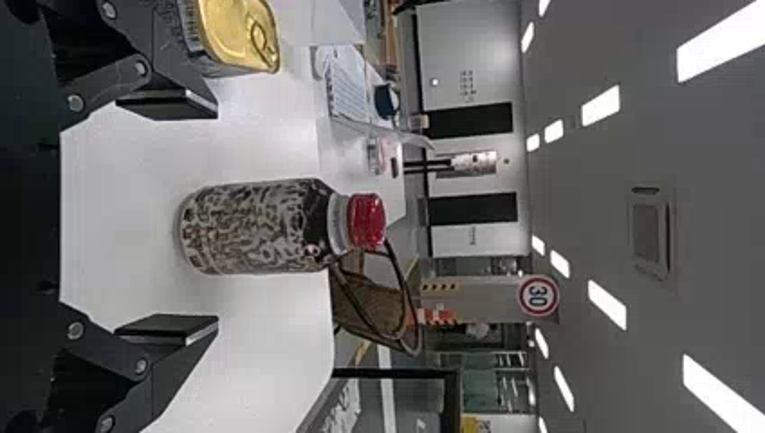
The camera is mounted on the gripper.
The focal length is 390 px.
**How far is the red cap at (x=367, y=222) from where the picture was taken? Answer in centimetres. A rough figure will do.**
26 centimetres, roughly.

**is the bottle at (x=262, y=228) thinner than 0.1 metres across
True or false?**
true

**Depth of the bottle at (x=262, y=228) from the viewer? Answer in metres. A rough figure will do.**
Around 0.25 metres.

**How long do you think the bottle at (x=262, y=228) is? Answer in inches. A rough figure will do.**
Around 5 inches, longest side.

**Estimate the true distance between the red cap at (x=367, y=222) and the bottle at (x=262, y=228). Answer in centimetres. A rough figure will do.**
Around 7 centimetres.

